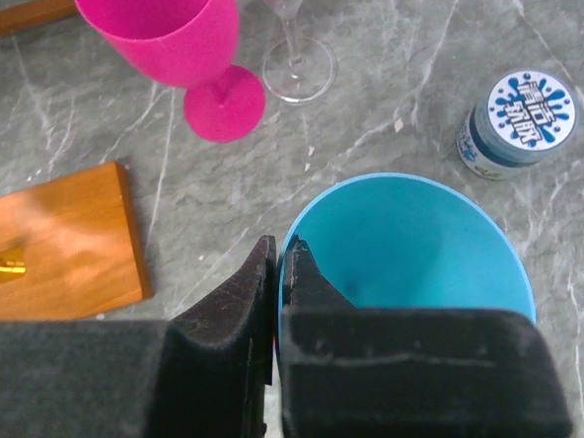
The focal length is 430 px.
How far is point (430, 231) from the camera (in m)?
0.158
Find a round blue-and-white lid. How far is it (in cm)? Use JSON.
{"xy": [531, 107], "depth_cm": 29.1}
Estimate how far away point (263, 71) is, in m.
0.388
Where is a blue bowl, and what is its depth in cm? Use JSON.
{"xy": [412, 251], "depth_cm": 16.8}
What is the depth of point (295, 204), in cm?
36.0
